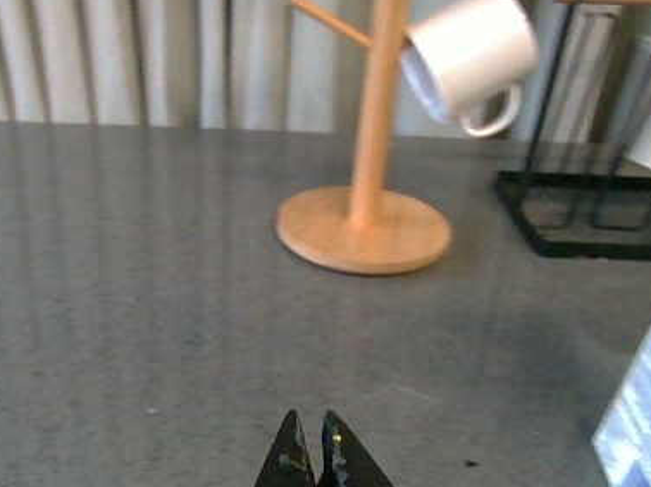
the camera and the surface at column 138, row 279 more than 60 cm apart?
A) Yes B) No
B) No

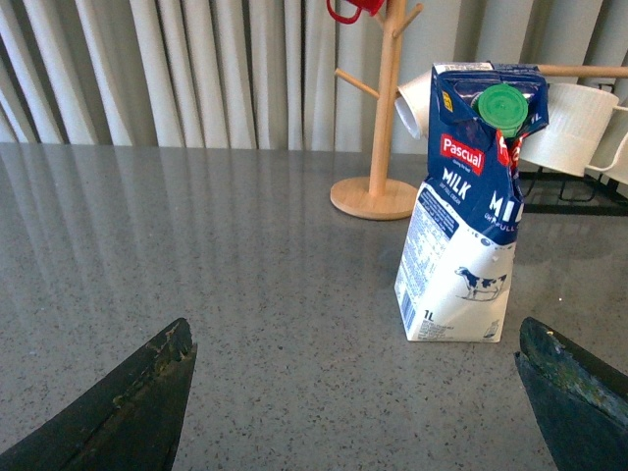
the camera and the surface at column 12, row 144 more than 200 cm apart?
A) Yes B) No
B) No

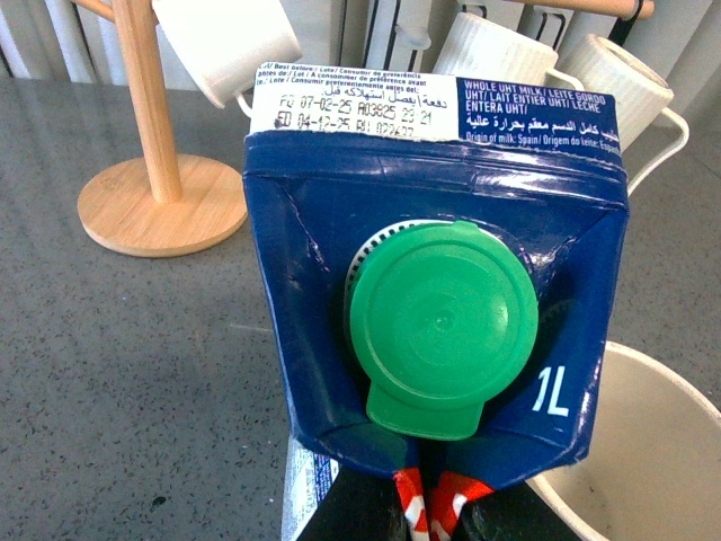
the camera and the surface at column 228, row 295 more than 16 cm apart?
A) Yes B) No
A) Yes

